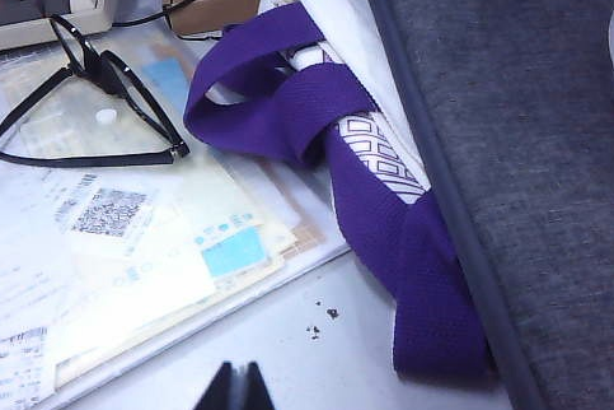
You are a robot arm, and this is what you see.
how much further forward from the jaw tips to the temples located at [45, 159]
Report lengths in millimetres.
Close to 208 millimetres.
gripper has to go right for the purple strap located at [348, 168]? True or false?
True
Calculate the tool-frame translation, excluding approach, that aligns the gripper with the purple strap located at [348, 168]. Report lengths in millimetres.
It's 31 millimetres to the right and 63 millimetres down.
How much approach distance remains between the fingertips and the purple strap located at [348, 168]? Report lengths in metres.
Estimated 0.151 metres.
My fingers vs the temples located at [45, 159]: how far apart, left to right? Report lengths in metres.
Looks like 0.135 metres to the left.
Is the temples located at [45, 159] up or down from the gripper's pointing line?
For pointing at the temples located at [45, 159], the required vertical shift in the gripper's frame is down.
